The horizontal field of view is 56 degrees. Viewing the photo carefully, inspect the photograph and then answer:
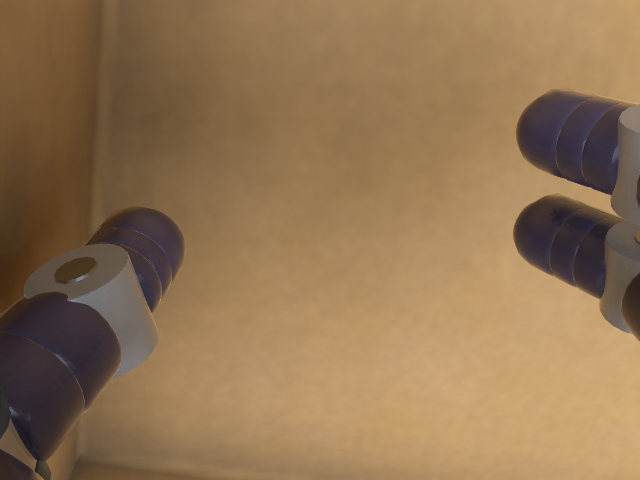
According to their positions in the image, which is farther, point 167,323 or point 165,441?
point 165,441

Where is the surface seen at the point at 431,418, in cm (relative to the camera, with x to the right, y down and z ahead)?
(4.4, 7.0, 23.7)

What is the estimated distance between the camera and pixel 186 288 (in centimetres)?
20.2

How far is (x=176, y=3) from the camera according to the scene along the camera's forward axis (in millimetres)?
155

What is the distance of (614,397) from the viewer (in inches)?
9.17

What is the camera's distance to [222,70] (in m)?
0.164

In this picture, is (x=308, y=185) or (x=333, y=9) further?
(x=308, y=185)

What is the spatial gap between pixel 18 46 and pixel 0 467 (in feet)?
0.237

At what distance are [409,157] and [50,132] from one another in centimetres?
9.7

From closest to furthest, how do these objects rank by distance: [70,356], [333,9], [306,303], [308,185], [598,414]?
1. [70,356]
2. [333,9]
3. [308,185]
4. [306,303]
5. [598,414]

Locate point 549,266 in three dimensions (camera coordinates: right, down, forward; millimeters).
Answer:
(47, 5, 123)

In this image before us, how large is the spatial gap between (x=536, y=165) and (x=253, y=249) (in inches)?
4.00

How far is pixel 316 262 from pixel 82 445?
126mm

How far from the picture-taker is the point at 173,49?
0.161 meters

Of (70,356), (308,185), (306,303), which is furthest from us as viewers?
(306,303)

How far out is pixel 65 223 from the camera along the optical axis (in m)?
0.159

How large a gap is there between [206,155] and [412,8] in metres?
0.070

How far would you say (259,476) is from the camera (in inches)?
9.90

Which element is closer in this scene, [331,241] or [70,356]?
[70,356]

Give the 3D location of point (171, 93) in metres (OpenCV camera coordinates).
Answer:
(-0.041, -0.040, 0.167)

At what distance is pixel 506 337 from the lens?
216 millimetres

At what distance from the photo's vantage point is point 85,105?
0.156 m

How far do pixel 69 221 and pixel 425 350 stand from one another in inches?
5.02
